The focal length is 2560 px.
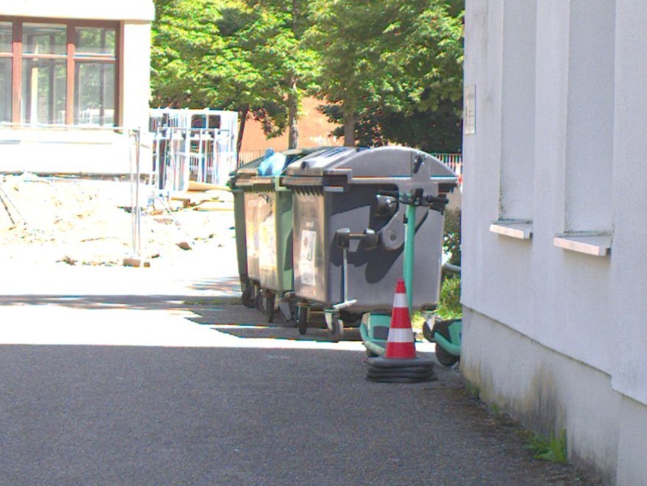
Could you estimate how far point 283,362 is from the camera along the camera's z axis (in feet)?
55.5

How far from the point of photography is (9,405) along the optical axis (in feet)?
46.1

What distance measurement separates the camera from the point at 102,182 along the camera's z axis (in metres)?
46.8

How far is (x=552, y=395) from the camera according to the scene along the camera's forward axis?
42.0 ft

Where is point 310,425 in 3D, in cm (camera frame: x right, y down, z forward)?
(-6, 93, 1316)

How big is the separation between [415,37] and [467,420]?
54.3 m

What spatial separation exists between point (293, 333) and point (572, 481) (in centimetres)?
863

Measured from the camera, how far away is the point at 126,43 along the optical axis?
197ft

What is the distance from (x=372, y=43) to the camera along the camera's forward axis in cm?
6872

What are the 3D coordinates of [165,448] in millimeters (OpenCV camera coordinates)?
(-759, 982, 12320)

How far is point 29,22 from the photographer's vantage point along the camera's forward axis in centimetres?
5773

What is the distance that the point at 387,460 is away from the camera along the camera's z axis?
39.3ft

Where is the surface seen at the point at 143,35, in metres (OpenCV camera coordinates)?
(-4.09, -4.70, 58.47)

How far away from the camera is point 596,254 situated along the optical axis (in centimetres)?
1126

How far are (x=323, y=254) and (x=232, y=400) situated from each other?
480 centimetres
